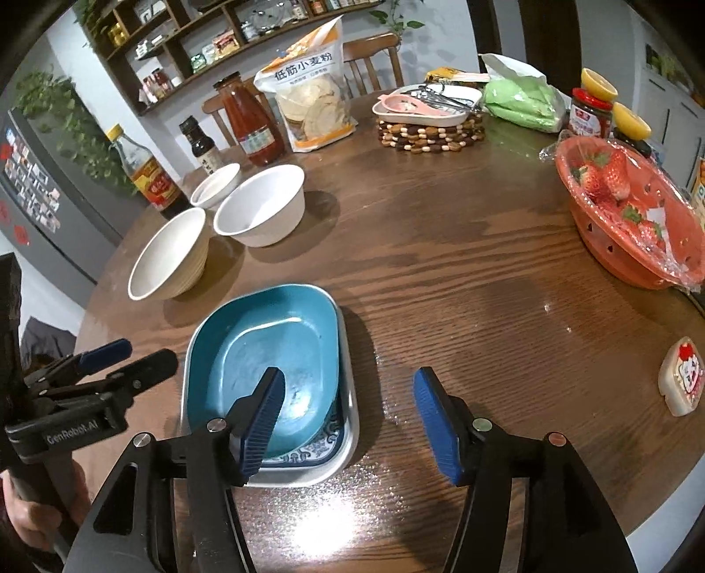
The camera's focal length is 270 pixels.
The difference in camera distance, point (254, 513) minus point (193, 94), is -0.74 m.
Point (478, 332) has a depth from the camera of 0.17 m.
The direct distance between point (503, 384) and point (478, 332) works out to 0.04 m.
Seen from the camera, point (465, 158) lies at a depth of 0.27 m.
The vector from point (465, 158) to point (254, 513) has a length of 0.40 m.
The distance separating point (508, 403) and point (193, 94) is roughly 1.58 m.
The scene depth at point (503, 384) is 0.14 m.
